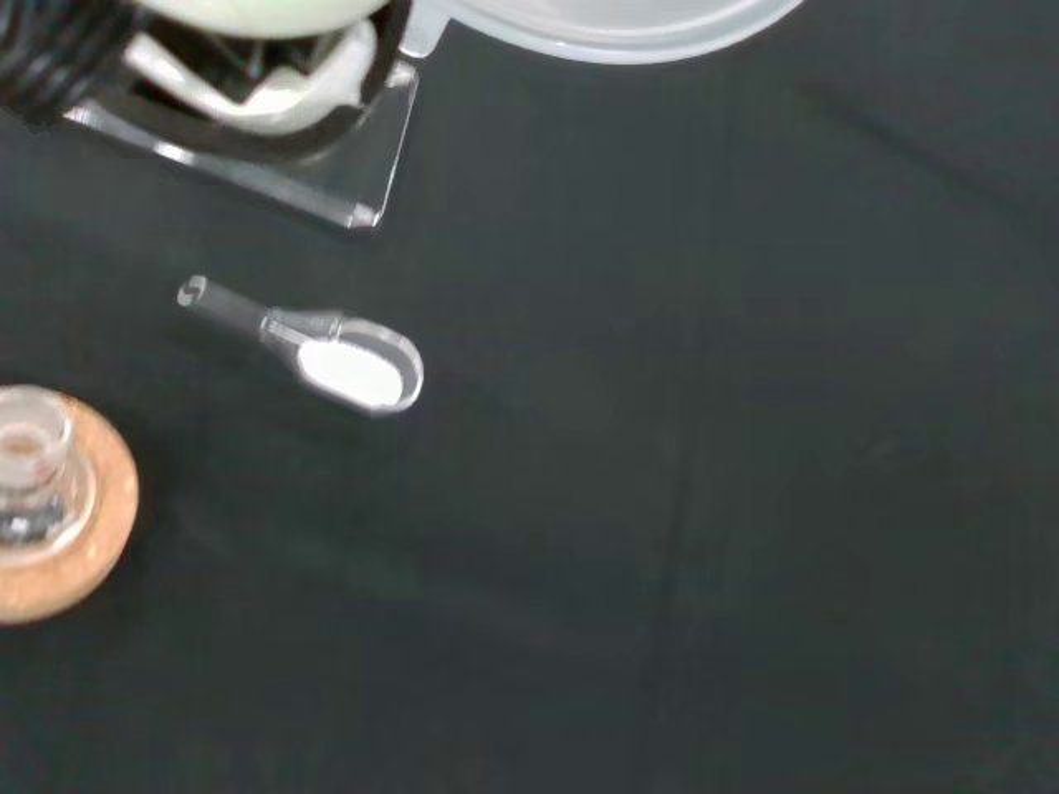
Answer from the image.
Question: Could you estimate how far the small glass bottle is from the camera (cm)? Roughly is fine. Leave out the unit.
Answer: 35

